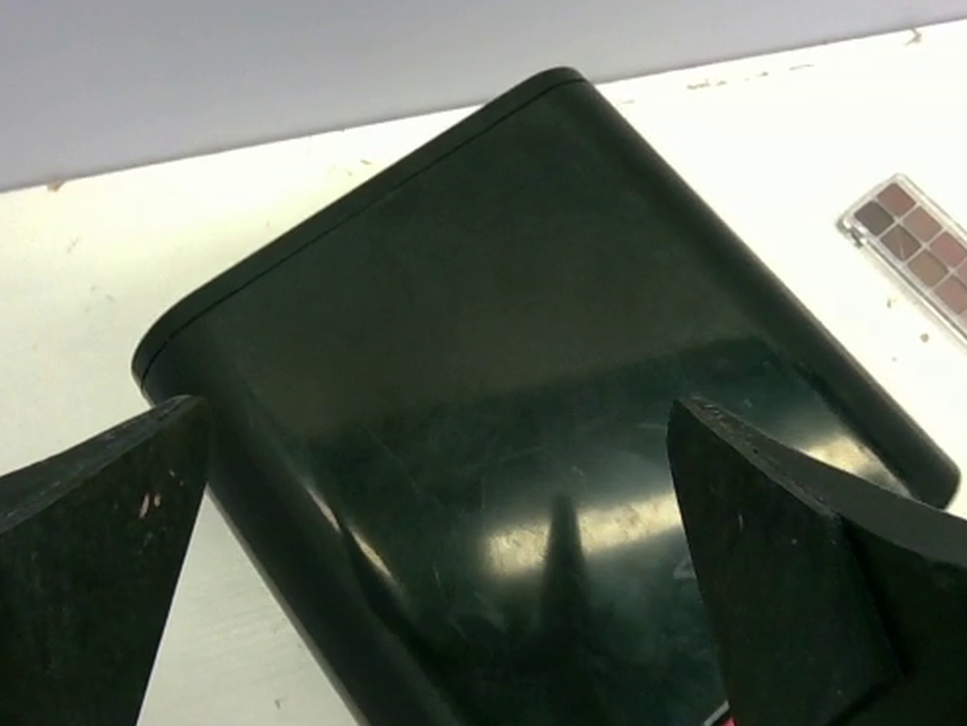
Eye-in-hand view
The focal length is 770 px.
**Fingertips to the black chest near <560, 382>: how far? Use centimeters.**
8.4

